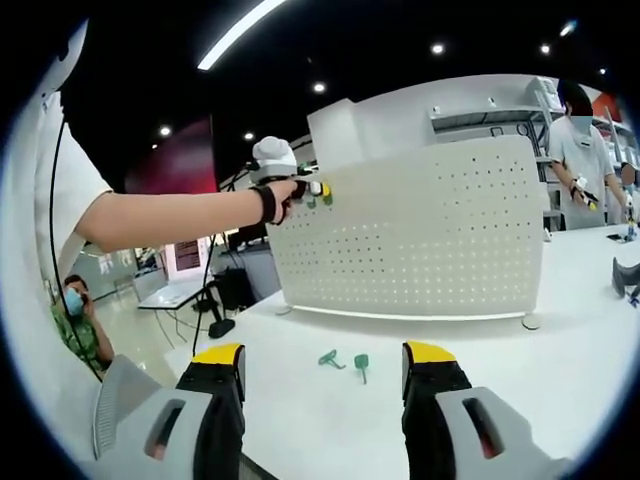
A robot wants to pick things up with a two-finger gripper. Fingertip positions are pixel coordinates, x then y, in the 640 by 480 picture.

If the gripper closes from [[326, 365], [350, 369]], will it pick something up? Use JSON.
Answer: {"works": false, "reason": "misses"}

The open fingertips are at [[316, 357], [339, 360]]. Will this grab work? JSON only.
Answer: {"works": true}

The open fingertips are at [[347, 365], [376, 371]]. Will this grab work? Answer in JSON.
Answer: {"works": true}

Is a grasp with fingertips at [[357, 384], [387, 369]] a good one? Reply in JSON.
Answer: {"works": false, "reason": "misses"}

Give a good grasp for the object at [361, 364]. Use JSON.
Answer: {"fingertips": [[349, 370], [374, 365]]}

